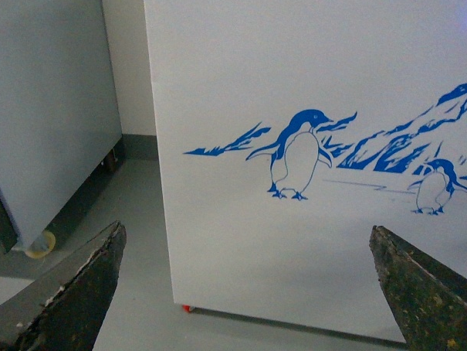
how much distance between gripper fingers and the fridge at (309, 99)
A rough figure will do.
Answer: About 28cm
